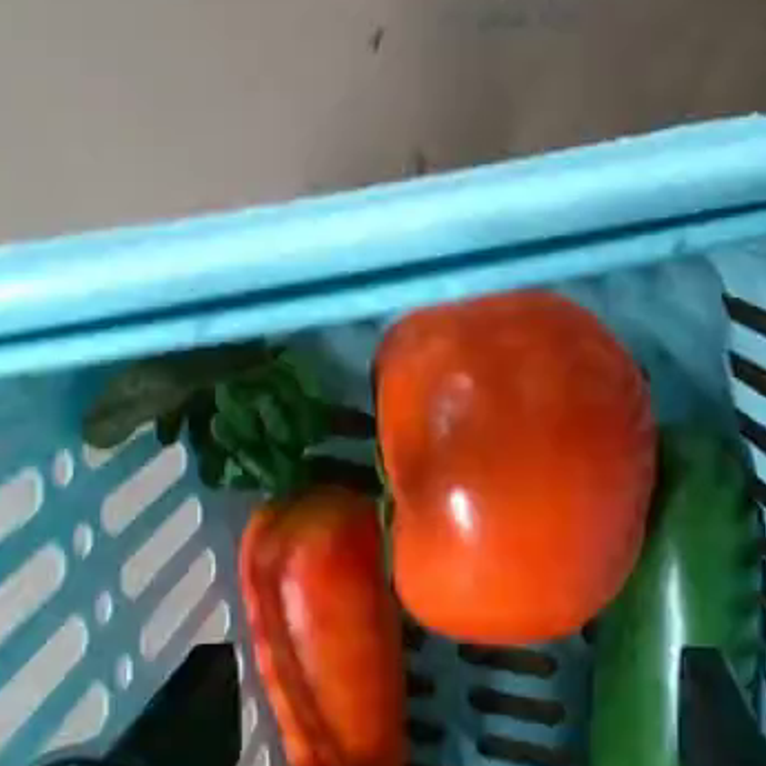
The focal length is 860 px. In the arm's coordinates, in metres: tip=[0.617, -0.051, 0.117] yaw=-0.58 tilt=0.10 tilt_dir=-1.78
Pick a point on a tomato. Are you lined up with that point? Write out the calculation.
Tomato: pixel (513, 471)
Where the gripper would land: (467, 568)
Offset right in the picture ≈ 0.010 m
Offset up in the picture ≈ 0.023 m
Picture right, in the arm's axes = (cos(yaw), sin(yaw)) = (cos(-0.58), sin(-0.58)) = (0.836, -0.548)
Picture up, in the arm's axes = (-sin(yaw), cos(yaw)) = (0.548, 0.836)
Move = offset right * picture right + offset up * picture up = 0.010 * (0.836, -0.548) + 0.023 * (0.548, 0.836) = (0.021, 0.014) m
Target = tip + move = (0.617, -0.051) + (0.021, 0.014) = (0.638, -0.037) m
Distance to move = sqrt(0.021^2 + 0.014^2) = 0.025 m
Lined up (within 0.02 m)? 0.025 >= 0.02, so no
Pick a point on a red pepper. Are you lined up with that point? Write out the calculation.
Red pepper: pixel (325, 636)
Where the gripper would land: (467, 568)
Offset right in the picture ≈ -0.040 m
Offset up in the picture ≈ -0.034 m
Picture right, in the arm's axes = (cos(yaw), sin(yaw)) = (cos(-0.58), sin(-0.58)) = (0.836, -0.548)
Picture up, in the arm's axes = (-sin(yaw), cos(yaw)) = (0.548, 0.836)
Move = offset right * picture right + offset up * picture up = -0.040 * (0.836, -0.548) + (-0.034) * (0.548, 0.836) = (-0.052, -0.007) m
Target = tip + move = (0.617, -0.051) + (-0.052, -0.007) = (0.565, -0.058) m
Distance to move = sqrt((-0.052)^2 + (-0.007)^2) = 0.052 m
Lined up (within 0.02 m)? 0.052 >= 0.02, so no
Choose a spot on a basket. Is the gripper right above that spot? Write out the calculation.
Basket: pixel (462, 220)
Where the gripper would land: (467, 568)
Offset right in the picture ≈ 0.002 m
Offset up in the picture ≈ 0.081 m
Picture right, in the arm's axes = (cos(yaw), sin(yaw)) = (cos(-0.58), sin(-0.58)) = (0.836, -0.548)
Picture up, in the arm's axes = (-sin(yaw), cos(yaw)) = (0.548, 0.836)
Move = offset right * picture right + offset up * picture up = 0.002 * (0.836, -0.548) + 0.081 * (0.548, 0.836) = (0.046, 0.067) m
Target = tip + move = (0.617, -0.051) + (0.046, 0.067) = (0.663, 0.016) m
Distance to move = sqrt(0.046^2 + 0.067^2) = 0.081 m
Lined up (within 0.02 m)? 0.081 >= 0.02, so no
